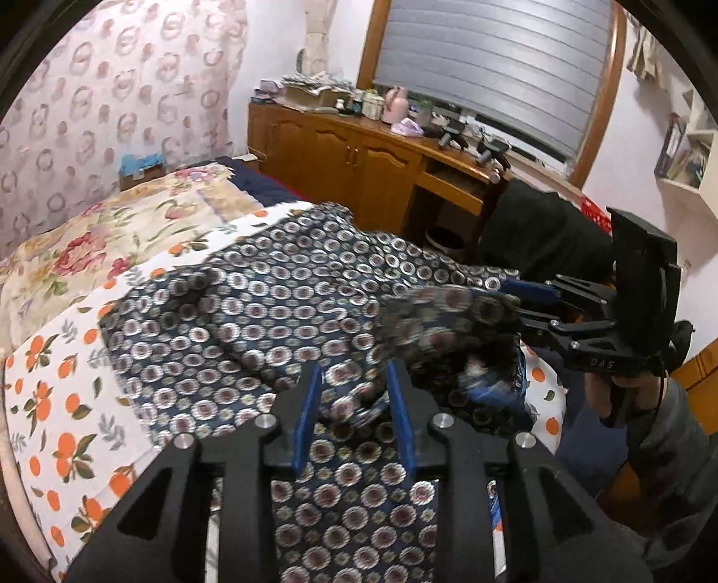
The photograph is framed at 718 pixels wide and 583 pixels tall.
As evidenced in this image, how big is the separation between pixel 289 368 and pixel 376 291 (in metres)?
0.129

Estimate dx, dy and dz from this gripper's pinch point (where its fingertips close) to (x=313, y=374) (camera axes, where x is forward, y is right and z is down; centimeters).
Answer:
(-2.5, -1.7, -0.4)

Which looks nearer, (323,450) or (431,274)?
(323,450)

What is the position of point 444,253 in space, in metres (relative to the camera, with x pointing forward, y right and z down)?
(1.384, 0.469, -0.233)

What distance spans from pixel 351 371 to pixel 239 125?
2231 mm

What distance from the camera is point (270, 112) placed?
152.3 centimetres

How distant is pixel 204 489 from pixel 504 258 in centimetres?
72.9

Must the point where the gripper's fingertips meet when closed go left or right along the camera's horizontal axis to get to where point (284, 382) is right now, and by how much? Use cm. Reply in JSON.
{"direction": "left", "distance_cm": 4.8}

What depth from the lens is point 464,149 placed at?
3.735 feet

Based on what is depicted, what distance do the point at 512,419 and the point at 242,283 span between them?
0.259 m

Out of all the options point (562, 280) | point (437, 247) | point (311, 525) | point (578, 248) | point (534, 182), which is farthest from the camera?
point (437, 247)

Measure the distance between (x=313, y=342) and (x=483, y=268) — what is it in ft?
0.714

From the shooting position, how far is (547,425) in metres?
0.212

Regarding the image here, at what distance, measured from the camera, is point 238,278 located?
0.748 feet

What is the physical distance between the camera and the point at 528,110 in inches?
37.34

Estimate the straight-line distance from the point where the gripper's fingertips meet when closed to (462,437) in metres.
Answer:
0.072

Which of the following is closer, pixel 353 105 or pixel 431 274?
pixel 431 274

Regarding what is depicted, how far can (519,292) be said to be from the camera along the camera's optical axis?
0.755 feet

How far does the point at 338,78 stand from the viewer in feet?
4.587

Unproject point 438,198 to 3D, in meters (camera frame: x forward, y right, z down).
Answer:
(1.390, 0.453, -0.544)

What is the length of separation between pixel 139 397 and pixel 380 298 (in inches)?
9.26

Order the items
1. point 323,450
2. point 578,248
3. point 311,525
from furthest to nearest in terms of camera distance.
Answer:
1. point 578,248
2. point 323,450
3. point 311,525

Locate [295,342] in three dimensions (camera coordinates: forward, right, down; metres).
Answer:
(0.197, -0.044, 0.033)

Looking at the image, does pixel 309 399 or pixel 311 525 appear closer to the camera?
pixel 309 399

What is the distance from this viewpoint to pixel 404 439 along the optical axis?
0.240ft

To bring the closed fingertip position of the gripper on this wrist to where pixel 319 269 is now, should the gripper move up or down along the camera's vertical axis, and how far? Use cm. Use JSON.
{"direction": "up", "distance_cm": 6.4}

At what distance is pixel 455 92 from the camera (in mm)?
1165
